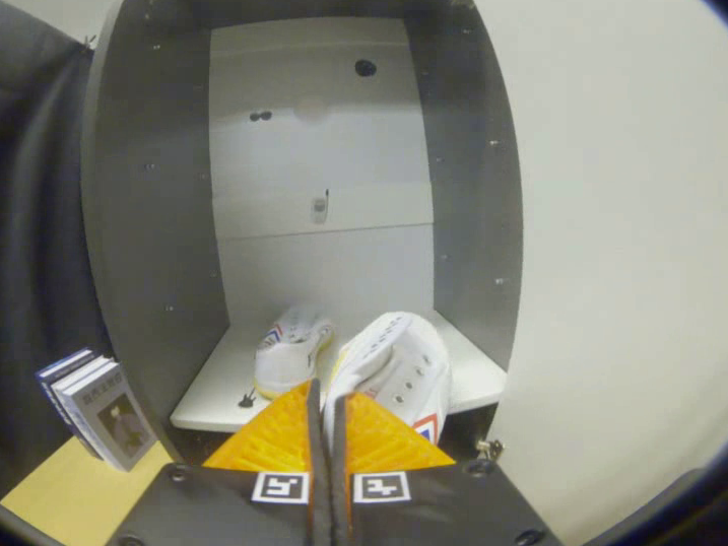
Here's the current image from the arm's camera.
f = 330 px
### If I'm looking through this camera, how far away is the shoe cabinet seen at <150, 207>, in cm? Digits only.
26

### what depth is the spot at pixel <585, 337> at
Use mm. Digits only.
197

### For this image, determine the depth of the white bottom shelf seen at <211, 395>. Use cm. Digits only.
29

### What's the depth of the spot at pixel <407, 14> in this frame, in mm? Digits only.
396

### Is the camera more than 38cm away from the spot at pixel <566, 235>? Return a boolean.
False

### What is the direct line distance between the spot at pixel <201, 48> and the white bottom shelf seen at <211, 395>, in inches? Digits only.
22

